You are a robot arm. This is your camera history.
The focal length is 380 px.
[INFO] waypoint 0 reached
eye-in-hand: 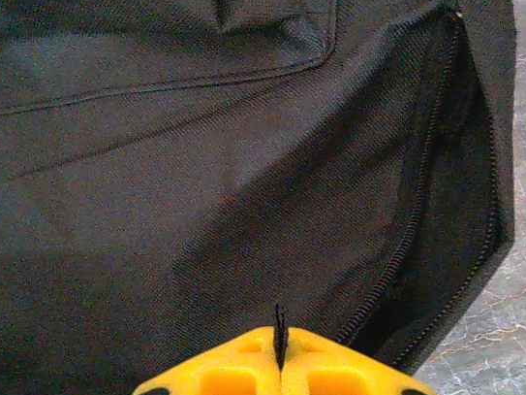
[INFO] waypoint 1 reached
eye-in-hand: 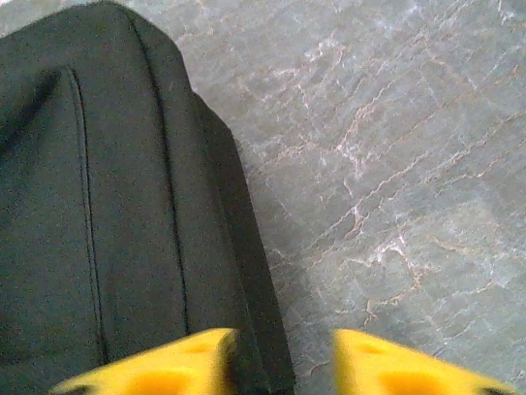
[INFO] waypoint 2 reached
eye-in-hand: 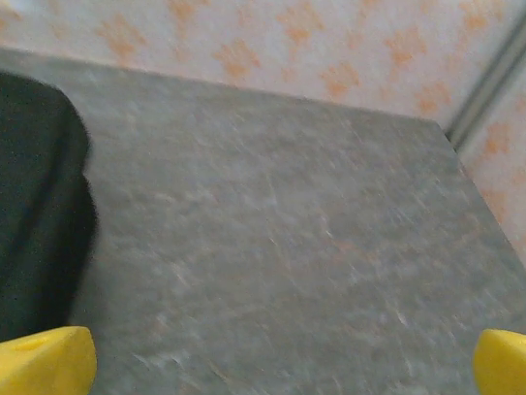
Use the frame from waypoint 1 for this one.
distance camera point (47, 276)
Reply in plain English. About 14.9 centimeters.
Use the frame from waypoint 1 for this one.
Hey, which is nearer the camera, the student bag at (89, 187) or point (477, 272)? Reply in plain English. The student bag at (89, 187) is closest.
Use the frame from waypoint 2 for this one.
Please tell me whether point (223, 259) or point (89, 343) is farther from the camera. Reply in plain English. Point (223, 259) is the farther one.
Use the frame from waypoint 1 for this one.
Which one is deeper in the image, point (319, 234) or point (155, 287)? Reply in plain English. Point (319, 234) sits farther back.
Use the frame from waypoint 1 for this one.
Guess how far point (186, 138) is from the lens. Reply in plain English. I'd estimate 16.6 centimeters.
